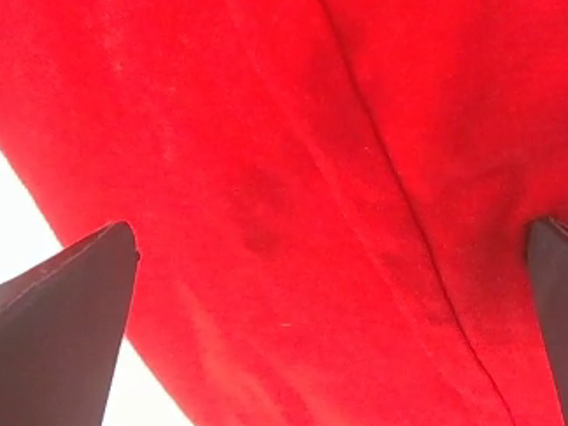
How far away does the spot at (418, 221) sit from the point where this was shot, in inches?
Its depth is about 5.8 inches.

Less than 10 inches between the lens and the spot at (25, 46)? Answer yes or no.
Yes.

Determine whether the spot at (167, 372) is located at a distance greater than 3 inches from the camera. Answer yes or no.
Yes.

